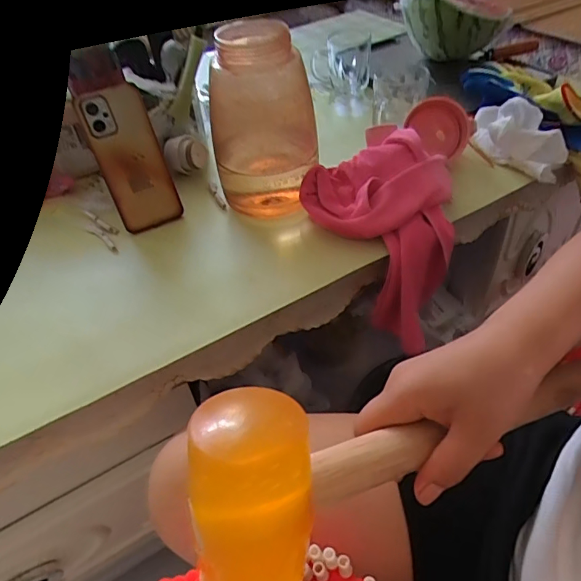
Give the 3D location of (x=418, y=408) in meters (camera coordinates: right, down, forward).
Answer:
(0.077, 0.071, 0.274)

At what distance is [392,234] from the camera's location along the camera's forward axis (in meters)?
0.51

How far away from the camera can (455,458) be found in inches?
10.39

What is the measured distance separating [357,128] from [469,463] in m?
0.59

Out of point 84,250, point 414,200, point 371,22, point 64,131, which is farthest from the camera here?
point 371,22

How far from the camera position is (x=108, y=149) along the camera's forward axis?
536mm

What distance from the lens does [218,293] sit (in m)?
0.50

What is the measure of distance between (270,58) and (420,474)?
1.386ft

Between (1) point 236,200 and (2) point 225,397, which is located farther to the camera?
(1) point 236,200

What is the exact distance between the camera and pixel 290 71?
1.600 ft

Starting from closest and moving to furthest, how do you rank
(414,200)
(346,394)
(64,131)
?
(414,200) < (64,131) < (346,394)

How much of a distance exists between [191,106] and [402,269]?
398 millimetres

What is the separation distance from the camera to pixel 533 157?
599mm

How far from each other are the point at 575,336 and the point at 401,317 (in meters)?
0.30

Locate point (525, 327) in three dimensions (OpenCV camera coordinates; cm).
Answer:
(14.4, 2.2, 27.8)

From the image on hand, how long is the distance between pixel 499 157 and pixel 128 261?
509 mm

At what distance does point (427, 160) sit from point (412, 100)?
0.538 ft

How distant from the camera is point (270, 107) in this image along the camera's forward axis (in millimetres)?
515

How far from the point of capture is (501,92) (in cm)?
71.4

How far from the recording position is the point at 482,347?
0.904 ft

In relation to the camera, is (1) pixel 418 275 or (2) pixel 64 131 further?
(2) pixel 64 131

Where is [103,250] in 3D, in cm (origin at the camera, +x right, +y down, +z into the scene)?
(-23.1, -4.9, 55.9)

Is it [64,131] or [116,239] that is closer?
[116,239]
